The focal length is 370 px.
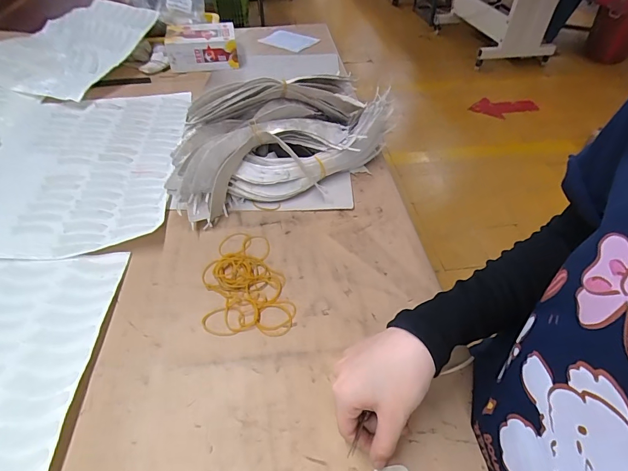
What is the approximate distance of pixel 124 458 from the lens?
0.319 m

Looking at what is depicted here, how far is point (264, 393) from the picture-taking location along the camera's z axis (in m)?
0.357

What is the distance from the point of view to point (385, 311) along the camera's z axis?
42.0 centimetres

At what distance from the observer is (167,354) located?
383 mm

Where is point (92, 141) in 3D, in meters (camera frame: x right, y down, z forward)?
(-0.393, -0.167, 0.649)

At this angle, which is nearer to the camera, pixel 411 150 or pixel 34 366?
pixel 34 366

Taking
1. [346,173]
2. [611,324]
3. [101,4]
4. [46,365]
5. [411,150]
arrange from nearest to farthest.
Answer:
[611,324] → [46,365] → [346,173] → [101,4] → [411,150]

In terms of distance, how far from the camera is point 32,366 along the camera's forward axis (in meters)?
0.368

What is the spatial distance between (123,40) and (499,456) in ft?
3.241

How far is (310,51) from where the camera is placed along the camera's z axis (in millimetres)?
941

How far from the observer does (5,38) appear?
924 millimetres

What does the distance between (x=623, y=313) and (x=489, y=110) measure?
2.335 meters

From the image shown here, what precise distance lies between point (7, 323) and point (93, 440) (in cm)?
18.0

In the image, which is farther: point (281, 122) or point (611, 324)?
point (281, 122)

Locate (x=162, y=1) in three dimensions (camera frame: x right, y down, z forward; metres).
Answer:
(-0.385, -0.593, 0.927)

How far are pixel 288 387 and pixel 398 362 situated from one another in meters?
0.126

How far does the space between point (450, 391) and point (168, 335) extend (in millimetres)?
298

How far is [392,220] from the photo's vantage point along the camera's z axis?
522mm

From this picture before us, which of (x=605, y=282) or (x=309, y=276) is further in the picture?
(x=309, y=276)

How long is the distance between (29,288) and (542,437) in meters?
0.529

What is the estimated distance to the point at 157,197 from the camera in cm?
54.2

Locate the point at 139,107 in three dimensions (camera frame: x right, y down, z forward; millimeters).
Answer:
(-355, -261, 742)

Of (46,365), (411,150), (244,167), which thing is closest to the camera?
(46,365)
